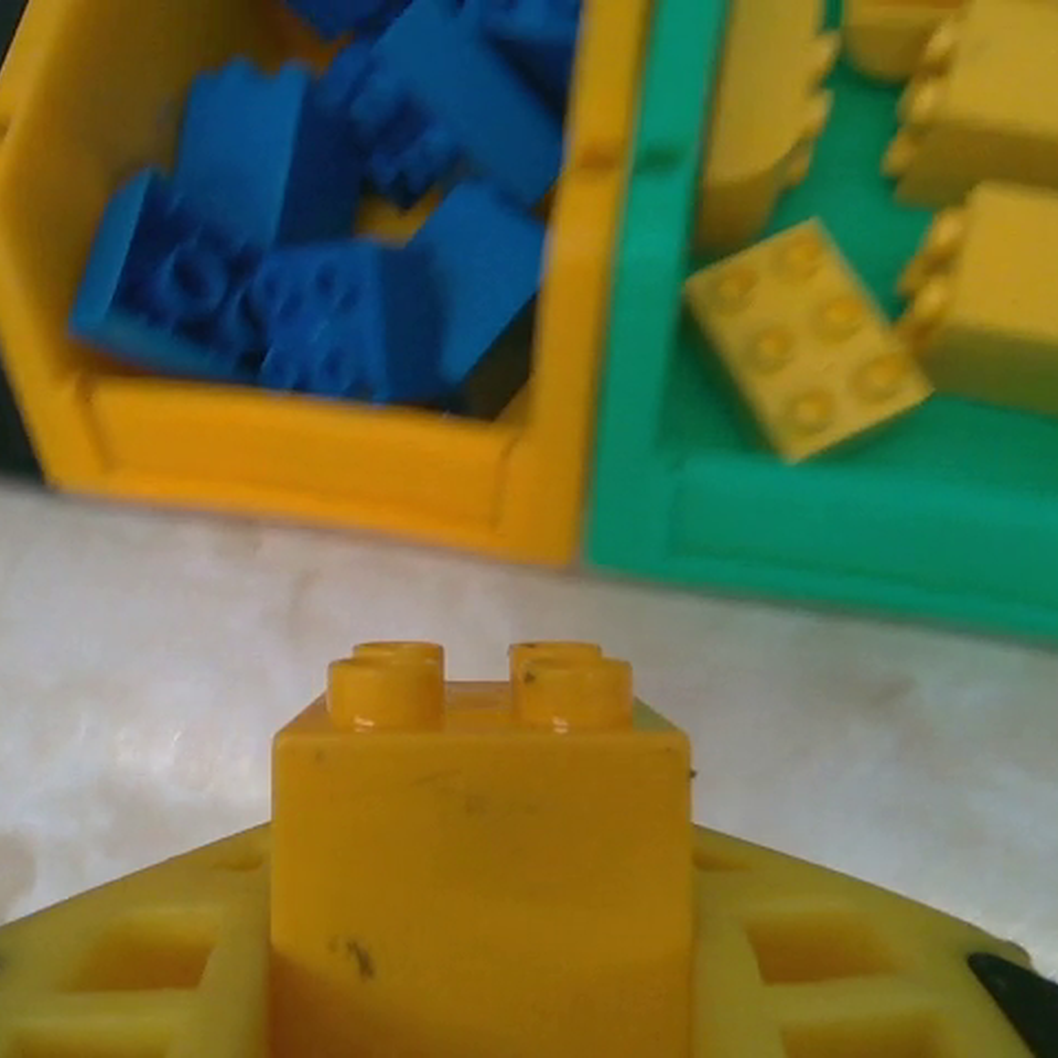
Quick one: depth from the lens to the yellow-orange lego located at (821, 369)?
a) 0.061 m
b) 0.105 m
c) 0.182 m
c

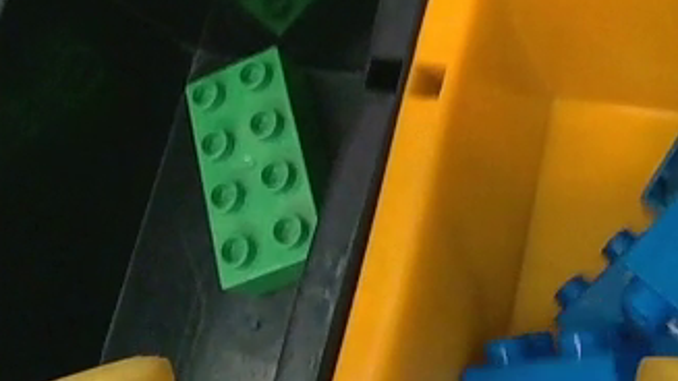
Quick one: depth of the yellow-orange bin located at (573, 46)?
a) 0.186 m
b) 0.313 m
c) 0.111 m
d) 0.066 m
a

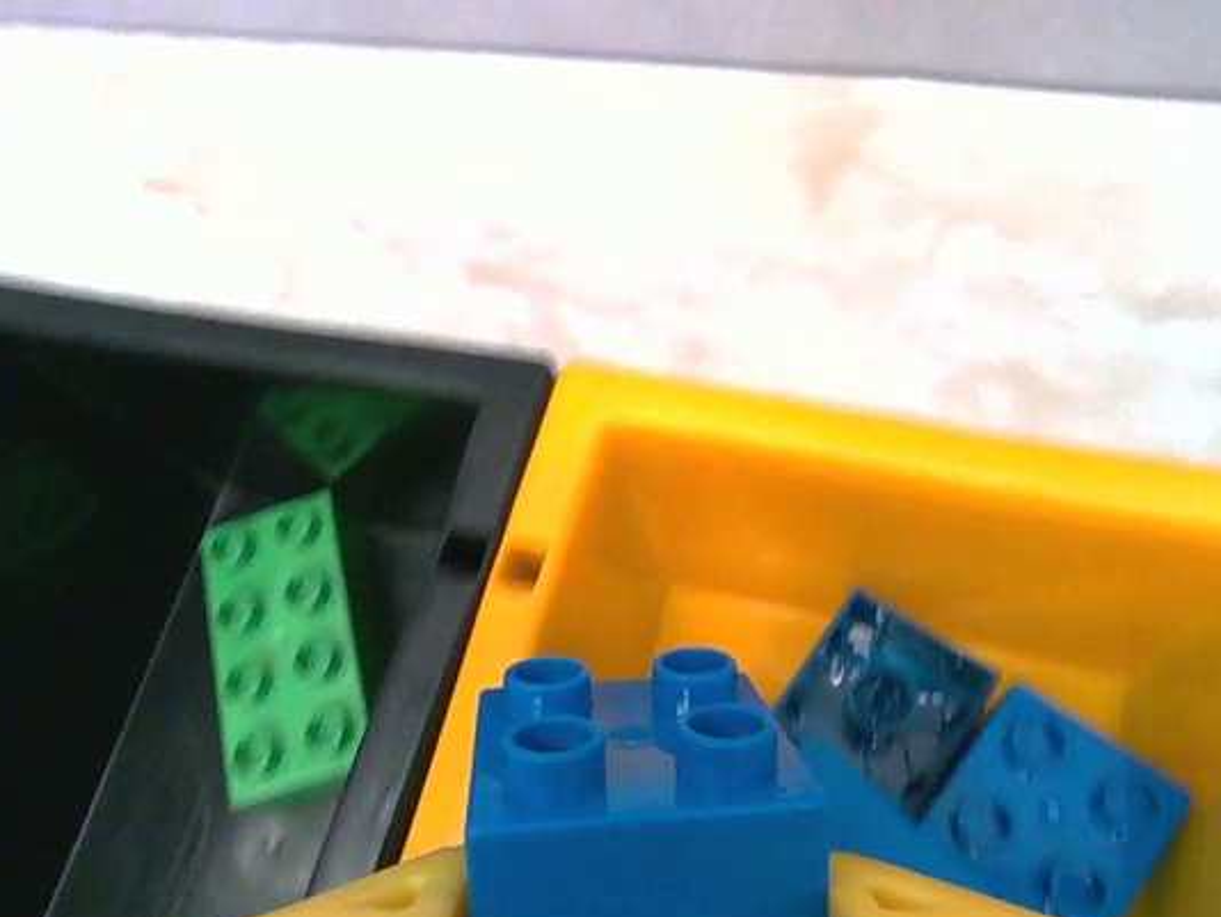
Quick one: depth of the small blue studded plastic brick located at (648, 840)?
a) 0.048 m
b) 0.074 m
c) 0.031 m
b

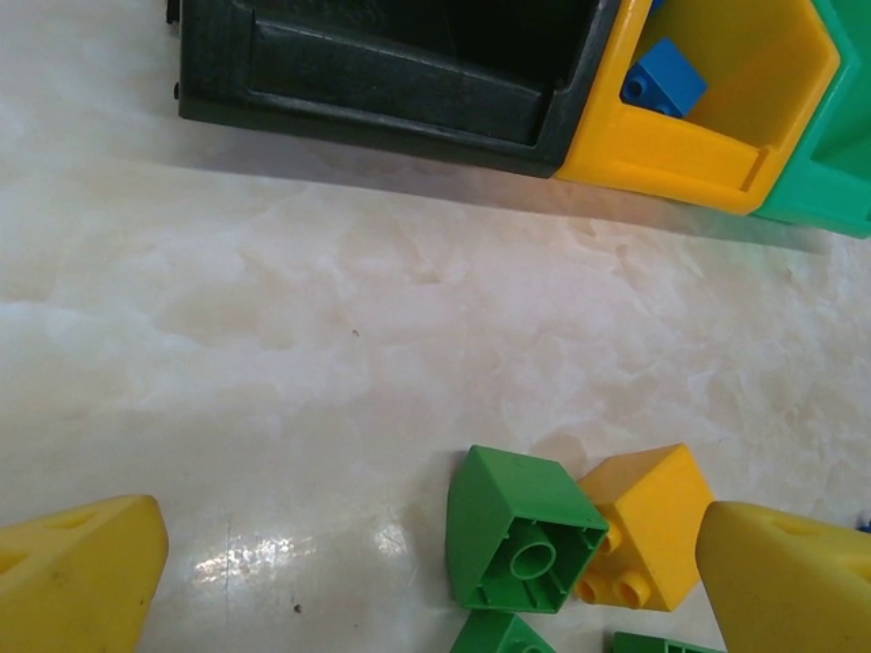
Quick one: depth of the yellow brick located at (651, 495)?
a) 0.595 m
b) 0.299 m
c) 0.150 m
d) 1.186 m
c

